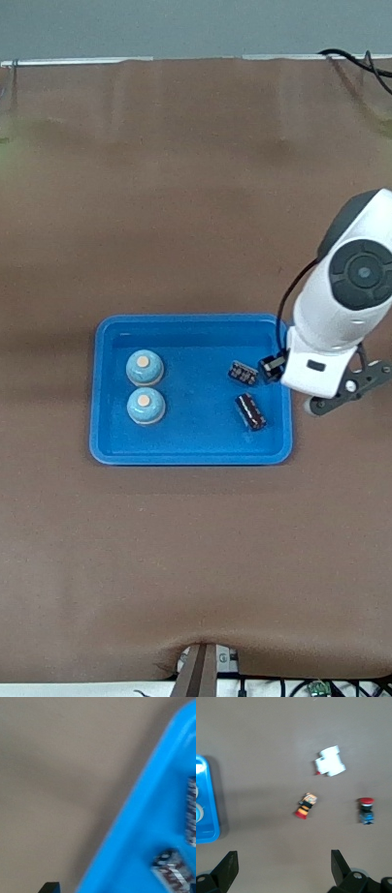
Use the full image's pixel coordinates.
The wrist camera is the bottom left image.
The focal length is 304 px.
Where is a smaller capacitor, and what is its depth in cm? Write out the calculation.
Pixel: (173, 874)
Edge pixels: (164, 886), (188, 867)
Size in pixels = √((188 - 164)² + (886 - 867)²) = 31 px
Real size ≈ 2.8 cm
Depth = focal length · real size / size in pixels = 304 · 2.8 / 31 = 27.5 cm
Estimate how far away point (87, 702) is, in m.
0.263
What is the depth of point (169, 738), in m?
0.240
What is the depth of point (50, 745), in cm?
27.2
